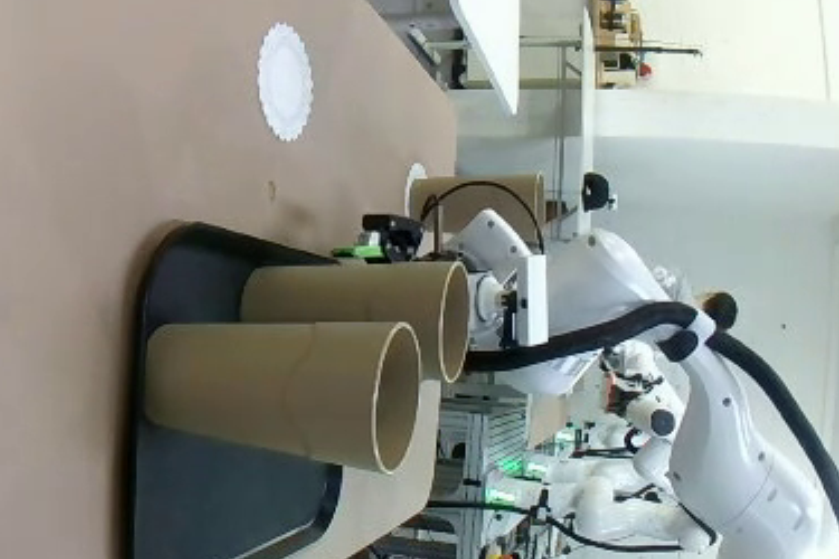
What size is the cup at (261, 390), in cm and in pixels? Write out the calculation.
Actual span ≈ 16.6 cm
Endpoints: (147, 384), (417, 399)
Apparent span = √((417 - 147)² + (399 - 384)²) = 270 px
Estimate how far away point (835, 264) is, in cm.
398.6
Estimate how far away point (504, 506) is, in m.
2.462
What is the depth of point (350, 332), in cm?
44.4
